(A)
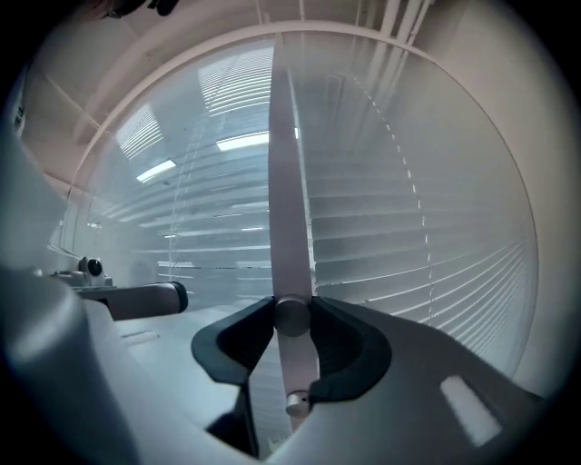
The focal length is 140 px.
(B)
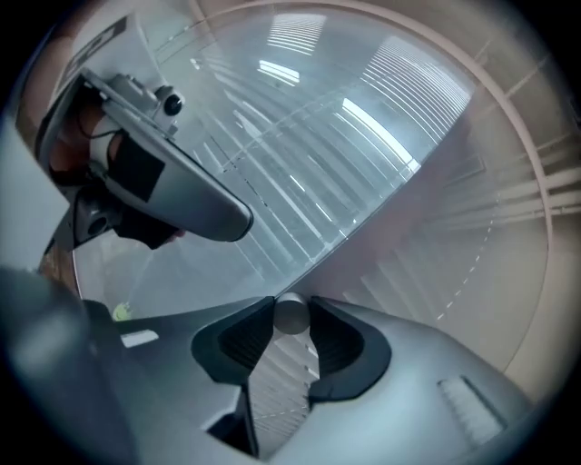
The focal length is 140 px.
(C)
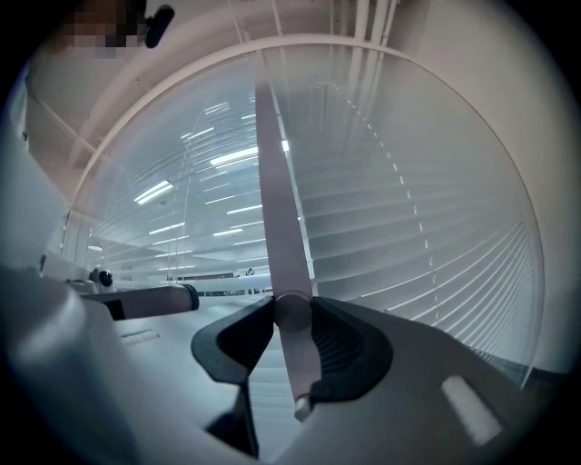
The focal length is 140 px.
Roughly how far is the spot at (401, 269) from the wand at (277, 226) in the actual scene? roughly 16.5 centimeters
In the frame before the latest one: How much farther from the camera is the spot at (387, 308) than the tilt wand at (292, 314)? roughly 2.8 centimeters
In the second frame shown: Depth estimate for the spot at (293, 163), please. roughly 16.7 centimeters
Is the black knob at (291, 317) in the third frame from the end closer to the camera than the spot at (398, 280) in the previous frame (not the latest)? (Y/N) Y
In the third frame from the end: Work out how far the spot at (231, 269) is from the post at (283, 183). roughly 13.3 centimeters
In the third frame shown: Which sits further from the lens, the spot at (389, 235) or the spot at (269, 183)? the spot at (389, 235)
